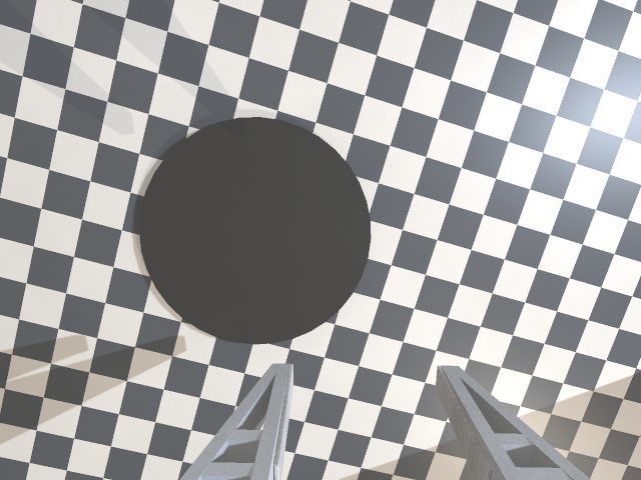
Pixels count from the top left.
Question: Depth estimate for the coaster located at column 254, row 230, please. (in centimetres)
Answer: 16.9 cm.

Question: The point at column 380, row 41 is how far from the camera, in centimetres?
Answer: Depth: 16.5 cm.

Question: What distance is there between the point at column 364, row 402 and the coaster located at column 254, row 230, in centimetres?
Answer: Roughly 9.4 cm.

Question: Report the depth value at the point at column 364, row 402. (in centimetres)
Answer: Its depth is about 18.8 cm.

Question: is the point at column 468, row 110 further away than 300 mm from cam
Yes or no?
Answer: no

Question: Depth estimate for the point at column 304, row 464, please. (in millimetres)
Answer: I'd say 191 mm.

